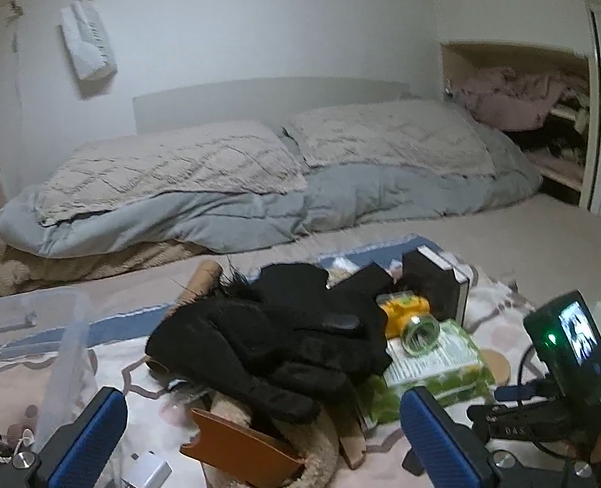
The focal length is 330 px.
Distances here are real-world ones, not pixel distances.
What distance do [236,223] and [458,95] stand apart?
1311 mm

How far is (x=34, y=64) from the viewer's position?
729 millimetres

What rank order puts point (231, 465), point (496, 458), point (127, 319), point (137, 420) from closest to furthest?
point (496, 458) < point (231, 465) < point (137, 420) < point (127, 319)

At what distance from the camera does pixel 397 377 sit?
1.085 feet

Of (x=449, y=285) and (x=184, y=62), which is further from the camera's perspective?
(x=184, y=62)

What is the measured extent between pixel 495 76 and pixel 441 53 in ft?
0.97

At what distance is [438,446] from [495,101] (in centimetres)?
154.6

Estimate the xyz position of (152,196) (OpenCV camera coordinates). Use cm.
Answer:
(-33.4, -11.8, 69.4)

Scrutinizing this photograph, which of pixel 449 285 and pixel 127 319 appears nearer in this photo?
pixel 449 285

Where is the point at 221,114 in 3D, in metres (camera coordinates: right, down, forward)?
(-0.272, -0.479, 1.108)

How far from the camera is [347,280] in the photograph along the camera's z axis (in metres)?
0.42

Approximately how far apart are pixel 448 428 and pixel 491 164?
1.15 m

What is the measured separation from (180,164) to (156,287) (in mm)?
315

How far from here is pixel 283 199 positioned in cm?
79.1

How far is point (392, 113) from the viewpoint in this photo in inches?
40.83

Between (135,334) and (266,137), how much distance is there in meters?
0.61

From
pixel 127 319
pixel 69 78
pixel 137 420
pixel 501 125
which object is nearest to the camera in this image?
pixel 137 420

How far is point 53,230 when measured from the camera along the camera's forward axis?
0.60 meters

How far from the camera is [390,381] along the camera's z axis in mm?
329

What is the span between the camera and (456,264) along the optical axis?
590 mm

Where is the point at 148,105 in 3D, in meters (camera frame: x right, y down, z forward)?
(-0.506, -0.505, 0.989)

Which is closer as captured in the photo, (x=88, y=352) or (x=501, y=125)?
(x=88, y=352)

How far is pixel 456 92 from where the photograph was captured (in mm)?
1377
